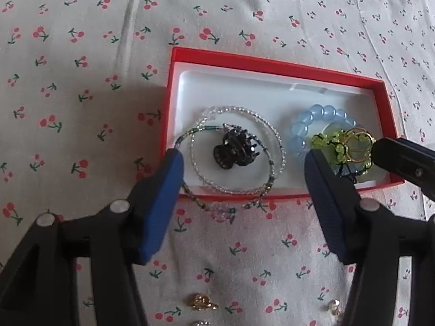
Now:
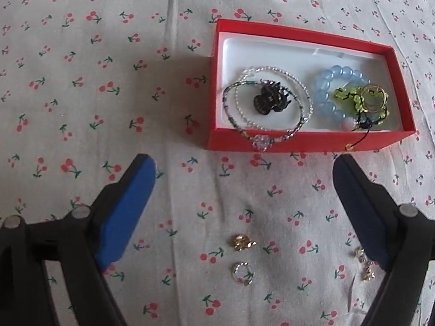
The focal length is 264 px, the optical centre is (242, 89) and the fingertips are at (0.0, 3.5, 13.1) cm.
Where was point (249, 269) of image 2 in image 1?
out of view
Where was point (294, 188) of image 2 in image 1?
[260, 244]
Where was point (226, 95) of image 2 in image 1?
[179, 146]
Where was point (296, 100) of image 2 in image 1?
[266, 153]
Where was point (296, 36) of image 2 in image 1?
[270, 69]
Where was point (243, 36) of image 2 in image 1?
[204, 68]
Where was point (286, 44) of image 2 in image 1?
[257, 78]
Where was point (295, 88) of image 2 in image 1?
[265, 134]
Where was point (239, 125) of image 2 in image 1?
[192, 185]
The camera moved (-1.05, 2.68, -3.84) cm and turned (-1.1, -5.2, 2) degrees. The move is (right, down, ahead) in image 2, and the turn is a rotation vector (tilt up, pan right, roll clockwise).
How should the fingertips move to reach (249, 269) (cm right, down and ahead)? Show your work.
Same point in image 1: out of view, so can't triangulate
Depth by eye ~ 16.8 cm
Right of the camera ~ 0.6 cm
Down from the camera ~ 13.8 cm
From the fingertips = (right, down, depth) - fingertips = (0.6, 13.8, 16.8) - (0.0, 3.5, 13.1) = (0.6, 10.3, 3.7) cm
If I closed now, would that point be between the fingertips? no
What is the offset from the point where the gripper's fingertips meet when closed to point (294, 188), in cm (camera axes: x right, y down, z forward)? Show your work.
Same point in image 1: (260, 244)
Lens distortion: too large to triangulate
Depth by eye ~ 20.6 cm
Right of the camera ~ 4.3 cm
Down from the camera ~ 8.2 cm
From the fingertips = (right, down, depth) - fingertips = (4.3, 8.2, 20.6) - (0.0, 3.5, 13.1) = (4.3, 4.7, 7.5) cm
If I closed now, would that point be between the fingertips? no
